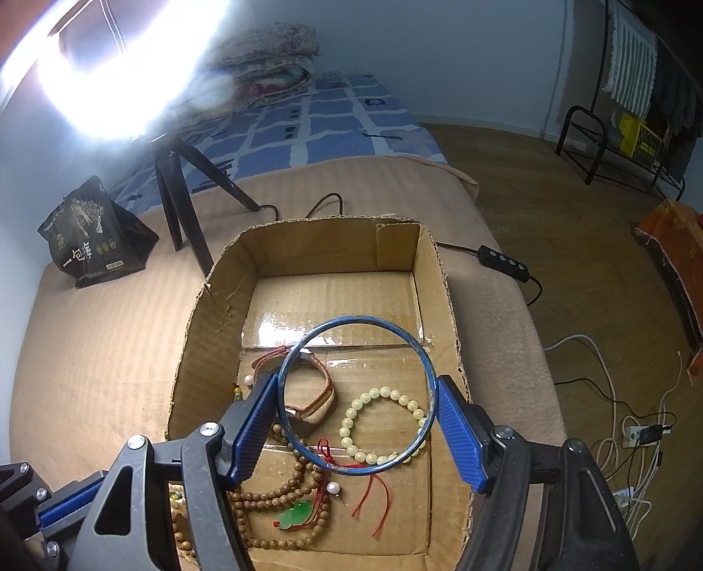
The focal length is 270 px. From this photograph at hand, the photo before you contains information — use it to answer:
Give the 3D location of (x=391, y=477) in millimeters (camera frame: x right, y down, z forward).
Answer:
(26, 118, 157)

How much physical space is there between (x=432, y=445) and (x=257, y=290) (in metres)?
0.21

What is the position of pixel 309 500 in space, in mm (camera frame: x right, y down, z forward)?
(-31, 134, 149)

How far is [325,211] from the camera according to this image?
0.32 meters

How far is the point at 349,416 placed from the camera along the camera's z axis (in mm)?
182

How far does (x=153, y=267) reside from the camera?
303 millimetres

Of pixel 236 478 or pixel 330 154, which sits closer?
pixel 236 478

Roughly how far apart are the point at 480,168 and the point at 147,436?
130.5 centimetres

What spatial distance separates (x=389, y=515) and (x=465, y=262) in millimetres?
245

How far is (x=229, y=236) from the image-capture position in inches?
12.49

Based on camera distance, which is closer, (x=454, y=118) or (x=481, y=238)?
(x=481, y=238)

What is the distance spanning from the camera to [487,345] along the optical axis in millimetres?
216

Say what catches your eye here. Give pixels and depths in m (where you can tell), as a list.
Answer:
- box (447, 316): 0.161 m
- inline switch (505, 263): 0.260 m
- green pendant (298, 514): 0.142 m
- pale bead bracelet (397, 394)
- black snack bag (96, 232)
- thin blue bangle (360, 319)

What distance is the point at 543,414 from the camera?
178mm

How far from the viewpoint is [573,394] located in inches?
17.77

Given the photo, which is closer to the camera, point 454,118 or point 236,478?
point 236,478

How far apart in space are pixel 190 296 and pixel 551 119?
2.09 metres

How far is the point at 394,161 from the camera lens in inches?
15.05
